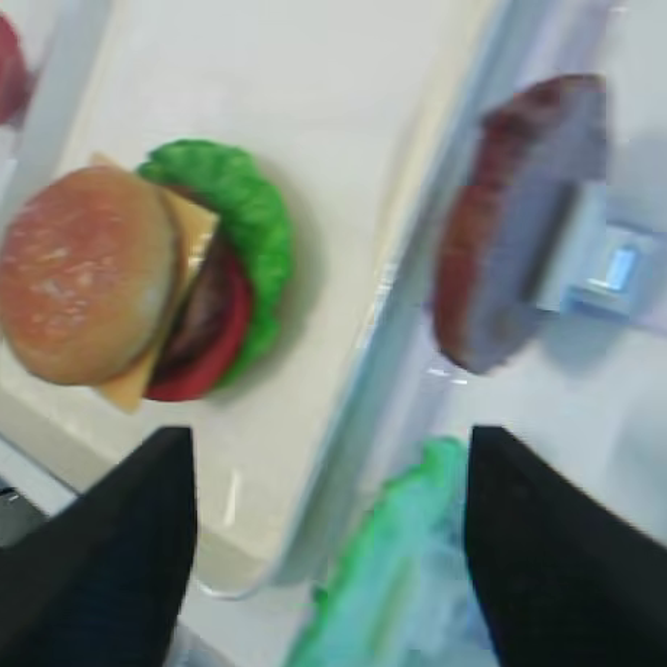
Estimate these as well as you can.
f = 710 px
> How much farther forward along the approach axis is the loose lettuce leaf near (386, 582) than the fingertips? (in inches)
About 2.6in
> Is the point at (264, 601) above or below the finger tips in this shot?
Below
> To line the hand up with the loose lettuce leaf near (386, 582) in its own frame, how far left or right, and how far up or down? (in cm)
Right: 1.7cm; down: 8.3cm
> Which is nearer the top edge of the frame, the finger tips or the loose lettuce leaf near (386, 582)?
The finger tips
